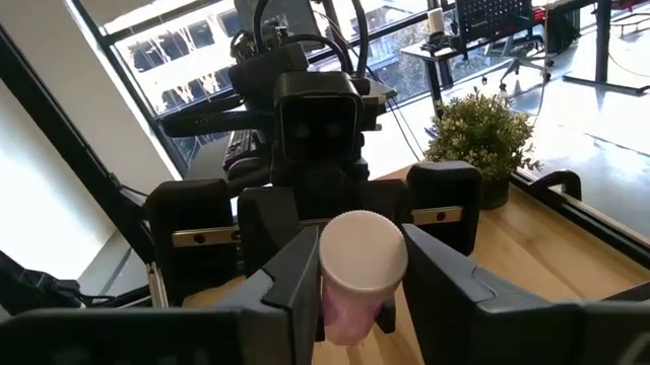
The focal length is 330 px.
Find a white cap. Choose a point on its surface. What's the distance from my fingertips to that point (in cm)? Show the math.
Where the fingertips would meet: pixel (363, 239), depth ≈ 10.9 cm
White cap: pixel (363, 249), depth ≈ 9.3 cm
Ahead = object depth - fingertip depth = 9.3 - 10.9 = -1.6 cm
Right of the fingertips ≈ -0.2 cm
Down from the fingertips ≈ 0.0 cm
Total distance = sqrt(ahead^2 + right^2 + down^2) = sqrt((-1.6)^2 + (-0.2)^2 + 0.0^2) = 1.6 cm
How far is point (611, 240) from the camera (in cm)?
46.3
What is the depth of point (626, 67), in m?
2.73
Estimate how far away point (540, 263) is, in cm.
48.0
